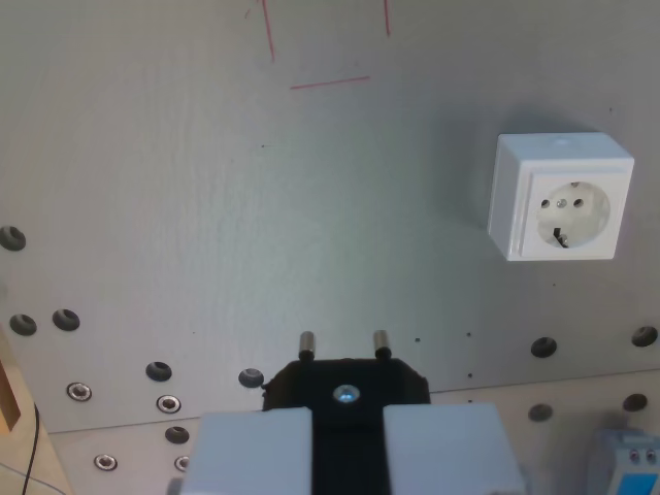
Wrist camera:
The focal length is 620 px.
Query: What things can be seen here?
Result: White socket, black plug, gripper fingers, grey surface with holes, red lines, cable, grey and blue device
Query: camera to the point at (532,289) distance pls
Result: 42.5 cm or so.
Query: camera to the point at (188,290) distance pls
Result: The point at (188,290) sits about 42.0 cm away.
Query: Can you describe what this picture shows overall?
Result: A gripper at the bottom of the view holds a black plug with two metal prongs over a grey surface with holes in it. A white power socket sits on the right, and there are a few red lines drawn near the top. Part of a grey and blue device shows in the bottom right corner.
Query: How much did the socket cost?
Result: The photo can't tell me that.
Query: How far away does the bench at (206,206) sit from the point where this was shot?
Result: 39.2 cm, roughly.
